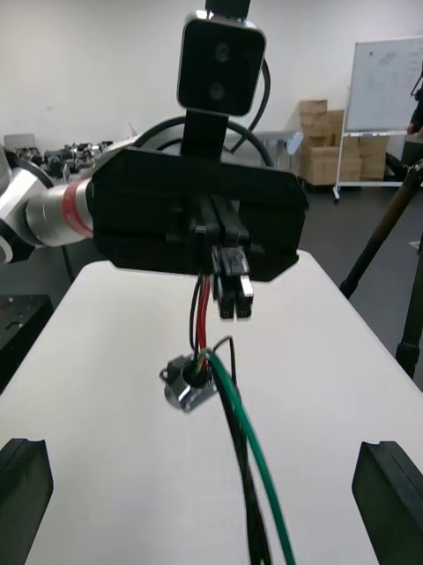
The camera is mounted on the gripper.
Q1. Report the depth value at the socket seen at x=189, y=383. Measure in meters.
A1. 0.224 meters

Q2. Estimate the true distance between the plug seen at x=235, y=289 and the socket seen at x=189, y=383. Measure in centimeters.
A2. 13.0 centimeters

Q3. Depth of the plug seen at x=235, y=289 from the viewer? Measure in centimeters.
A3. 11.3 centimeters

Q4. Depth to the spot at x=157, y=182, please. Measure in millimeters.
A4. 179 millimeters

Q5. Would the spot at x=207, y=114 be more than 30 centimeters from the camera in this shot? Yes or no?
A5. no

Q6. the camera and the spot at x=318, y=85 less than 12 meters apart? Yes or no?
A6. yes

